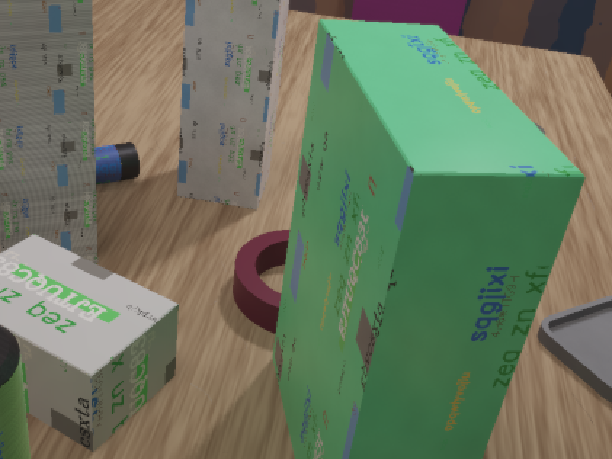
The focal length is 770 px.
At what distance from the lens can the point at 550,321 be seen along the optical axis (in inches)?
23.08

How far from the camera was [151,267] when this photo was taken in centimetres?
59.6

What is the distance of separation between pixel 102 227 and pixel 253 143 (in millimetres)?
144

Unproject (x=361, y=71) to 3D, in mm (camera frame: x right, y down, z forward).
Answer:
(24, -70, 344)

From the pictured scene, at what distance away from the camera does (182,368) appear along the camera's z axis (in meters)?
0.510

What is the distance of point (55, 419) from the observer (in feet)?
1.466

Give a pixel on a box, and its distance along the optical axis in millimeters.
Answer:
(407,282), 297 millimeters

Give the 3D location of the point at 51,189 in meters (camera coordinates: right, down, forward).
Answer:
(-0.180, -0.028, 0.539)

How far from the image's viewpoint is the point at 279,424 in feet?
1.575

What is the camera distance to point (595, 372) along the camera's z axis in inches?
21.41

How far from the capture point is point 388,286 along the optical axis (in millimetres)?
297

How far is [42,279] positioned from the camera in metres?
0.471
